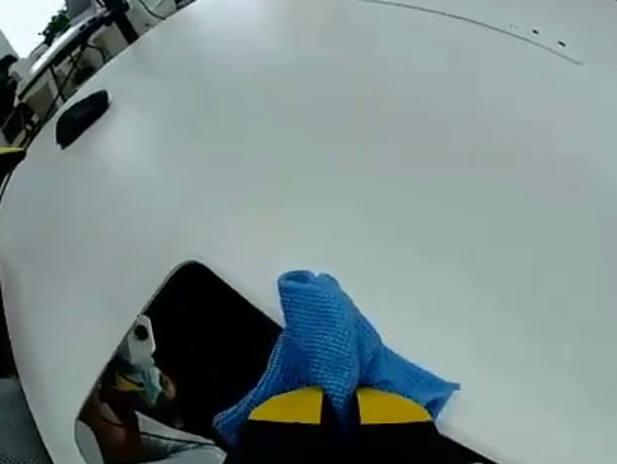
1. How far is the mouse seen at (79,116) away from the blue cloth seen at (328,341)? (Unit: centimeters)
Roughly 45.1cm in a straight line.
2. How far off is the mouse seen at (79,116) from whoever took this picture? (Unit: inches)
13.2in.
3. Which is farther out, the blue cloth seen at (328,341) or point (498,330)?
I'd go with point (498,330).
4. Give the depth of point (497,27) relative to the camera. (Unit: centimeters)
Depth: 25.2cm.
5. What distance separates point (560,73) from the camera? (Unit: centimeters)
20.0cm.
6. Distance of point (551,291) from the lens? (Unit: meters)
0.123m.
